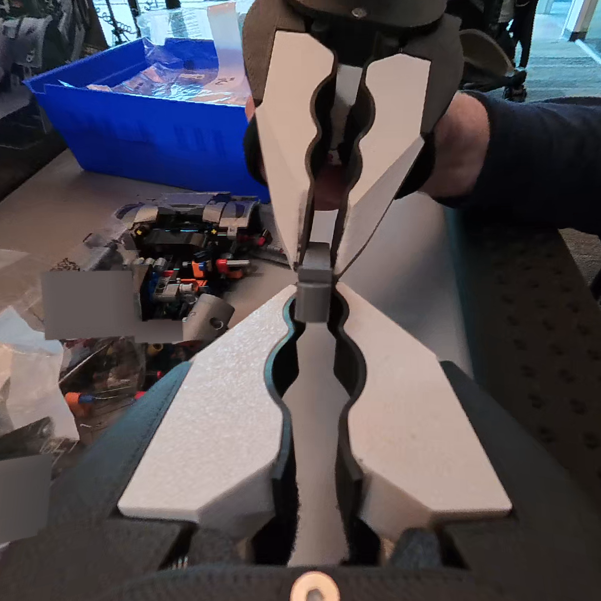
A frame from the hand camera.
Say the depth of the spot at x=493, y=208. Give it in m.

About 0.344 m.

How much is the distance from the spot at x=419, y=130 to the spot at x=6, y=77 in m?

About 0.548 m.

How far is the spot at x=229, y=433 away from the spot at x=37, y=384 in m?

About 0.220 m.

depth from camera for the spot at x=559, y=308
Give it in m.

About 0.275 m.

